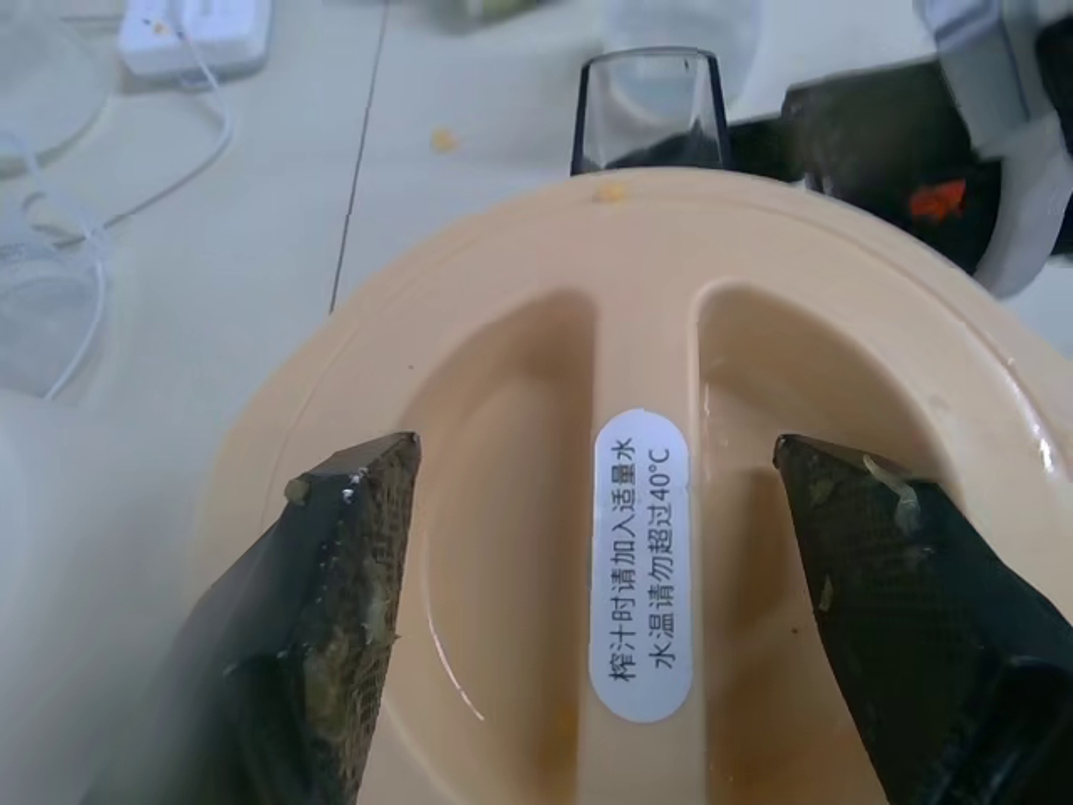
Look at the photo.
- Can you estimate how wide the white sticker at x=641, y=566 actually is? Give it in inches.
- Looks like 0.5 in.
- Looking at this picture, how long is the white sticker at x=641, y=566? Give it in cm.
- Looks like 4.2 cm.
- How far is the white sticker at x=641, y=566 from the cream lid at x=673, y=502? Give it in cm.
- Straight line: 1.0 cm.
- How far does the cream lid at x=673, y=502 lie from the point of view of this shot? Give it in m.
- Depth: 0.090 m.
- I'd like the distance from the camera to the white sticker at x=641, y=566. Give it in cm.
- Looks like 8.7 cm.
